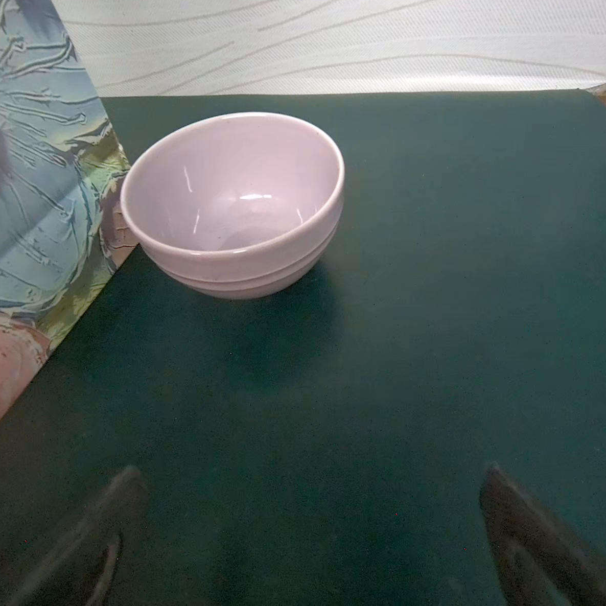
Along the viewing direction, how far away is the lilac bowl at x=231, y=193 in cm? Approx. 23.9 cm.
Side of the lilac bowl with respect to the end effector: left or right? Left.
